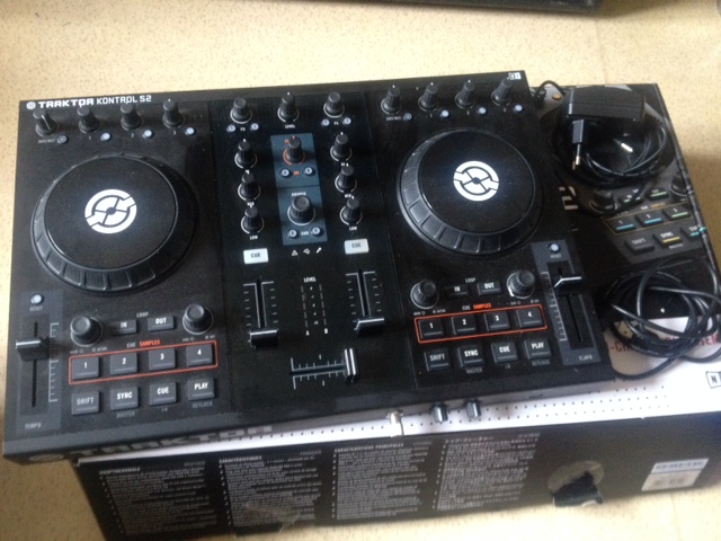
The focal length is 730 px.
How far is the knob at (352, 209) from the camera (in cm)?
59.4
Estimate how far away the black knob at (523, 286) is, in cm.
57.4
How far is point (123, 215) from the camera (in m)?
0.554
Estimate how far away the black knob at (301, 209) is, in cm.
59.2
